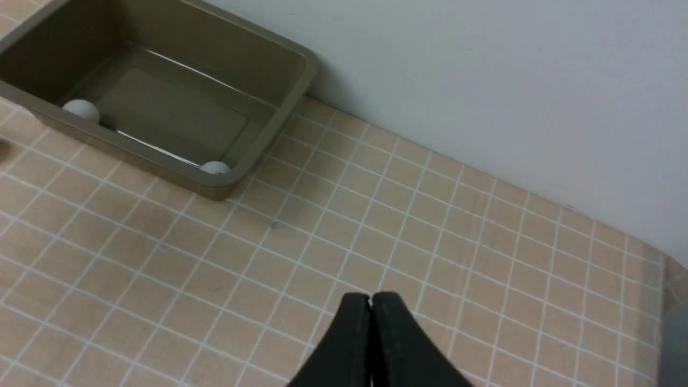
<question>What's the 3D distance the point at x=635, y=36 to the point at x=481, y=226? Roughly is fine.</question>
<answer>I get 27 cm.</answer>
<question>What's the depth of the point at x=212, y=261 in this frame? Roughly is fine.</question>
<answer>Close to 53 cm.</answer>
<question>How far off is the point at x=635, y=36 from whoever took this picture? Roughly is fine.</question>
<answer>Estimated at 46 cm.</answer>
<question>Give me the depth of the point at x=666, y=199. Roughly is fine.</question>
<answer>About 60 cm from the camera.</answer>
<question>From where this photo was taken, how far away is the point at x=457, y=284? Roughly is fine.</question>
<answer>I'd say 58 cm.</answer>
